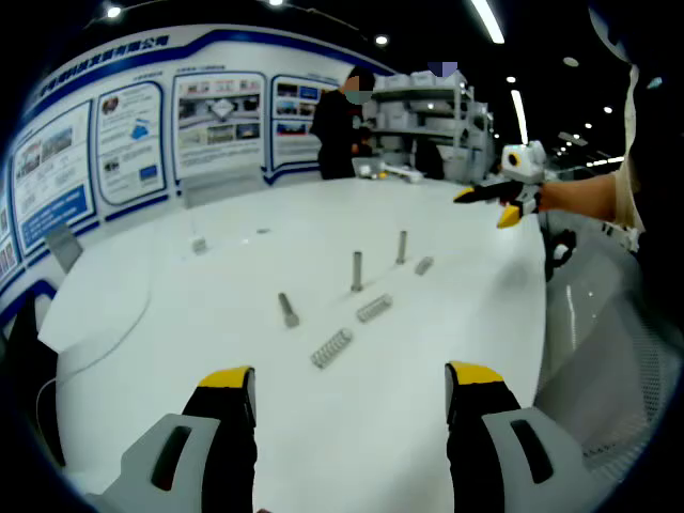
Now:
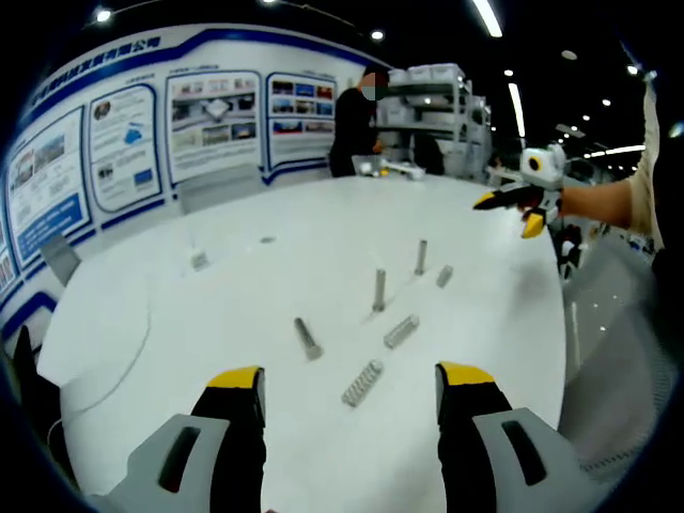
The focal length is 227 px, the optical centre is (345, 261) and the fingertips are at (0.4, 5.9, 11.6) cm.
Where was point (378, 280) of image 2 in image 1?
[355, 262]
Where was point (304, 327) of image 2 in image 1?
[287, 301]
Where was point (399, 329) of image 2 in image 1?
[372, 306]
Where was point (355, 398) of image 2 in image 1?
[323, 360]
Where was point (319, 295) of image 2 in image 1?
[303, 276]
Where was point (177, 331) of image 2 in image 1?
[174, 305]
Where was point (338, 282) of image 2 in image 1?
[322, 266]
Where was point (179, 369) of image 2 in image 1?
[173, 338]
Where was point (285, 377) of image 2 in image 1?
[267, 346]
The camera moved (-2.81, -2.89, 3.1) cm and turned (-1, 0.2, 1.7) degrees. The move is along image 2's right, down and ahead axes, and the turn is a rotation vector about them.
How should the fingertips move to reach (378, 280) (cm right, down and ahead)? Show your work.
In image 1: (355, 262)
Lens distortion: small
With the camera's turn undone = (355, 262) rotated by (1, -0.2, -1.7) degrees = (354, 258)
Shift in x = 354 - 378 = -24 px
Pixels from centre = 354 - 345 = 9 px
Depth = (focal length × move right - pixels from centre × move ahead) / shift = (227 × (-2.81) - 9 × 3.1) / (-24) = (-637.87 - 27.9) / (-24) = -665.77 / (-24) = 27.7 cm
Right of the camera = (x - centre x) × depth / focal length = (378 - 345) × 27.7 / 227 = 4.0 cm
Down from the camera = (y - centre y) × depth / focal length = (280 - 261) × 27.7 / 227 = 2.3 cm
Offset = (right, down, depth) - fingertips = (4.0, 2.3, 27.7) - (0.4, 5.9, 11.6) = (3.6, -3.6, 16.1) cm
Between the fingers? no
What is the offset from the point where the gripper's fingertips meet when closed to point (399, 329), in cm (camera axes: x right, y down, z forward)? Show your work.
In image 1: (372, 306)
Lens distortion: too large to triangulate
Estimated depth ≈ 24.9 cm
Right of the camera ≈ 6.2 cm
Down from the camera ≈ 7.9 cm
Offset = (right, down, depth) - fingertips = (6.2, 7.9, 24.9) - (0.4, 5.9, 11.6) = (5.8, 2.0, 13.3) cm
Between the fingers? no
